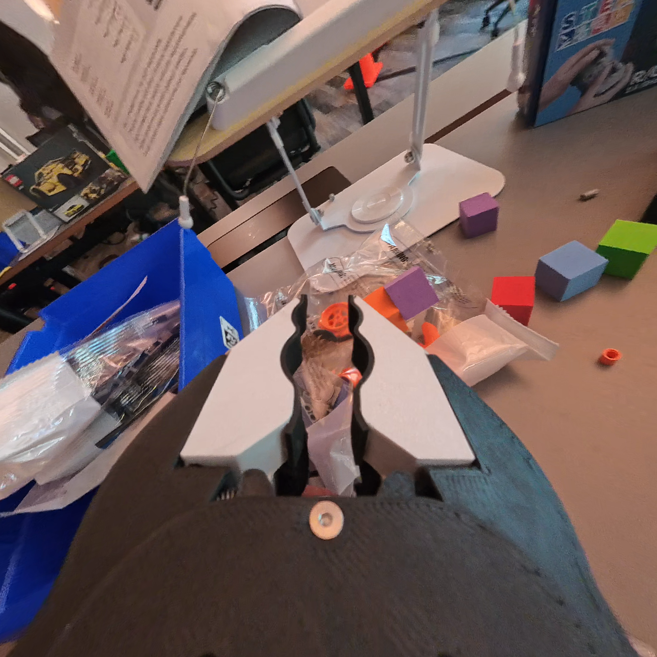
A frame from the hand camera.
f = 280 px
The depth of the spot at pixel column 391, row 296 is 17.6cm.
From where the picture was taken, the spot at pixel column 476, row 70 is about 42.8cm away.
Going straight from the spot at pixel column 391, row 296 to the spot at pixel column 476, row 535 covers 14.1cm.
From the camera's viewpoint, the farther of the spot at pixel column 443, row 444 and the spot at pixel column 355, row 3 is the spot at pixel column 355, row 3.
The spot at pixel column 476, row 535 sits 4.7cm from the camera.
